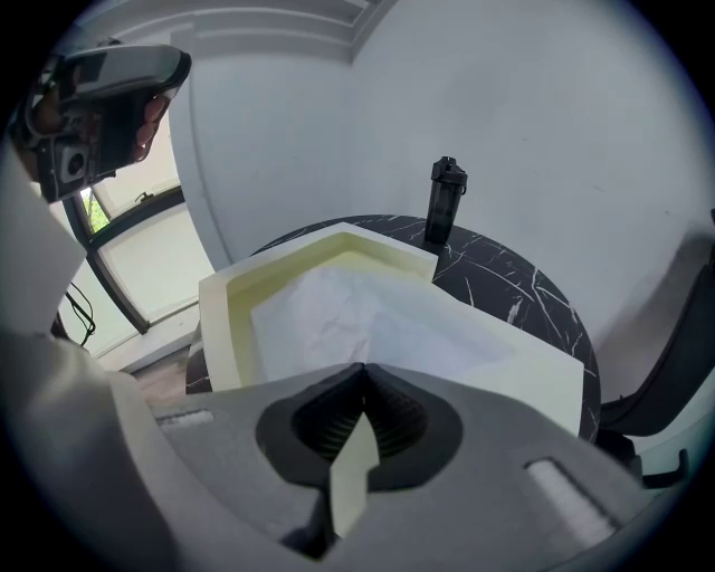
| more remote of the surface at (x=278, y=145) and the dark bottle | The surface at (x=278, y=145). |
| the surface at (x=203, y=239) or the surface at (x=202, y=294) farther away | The surface at (x=203, y=239). |
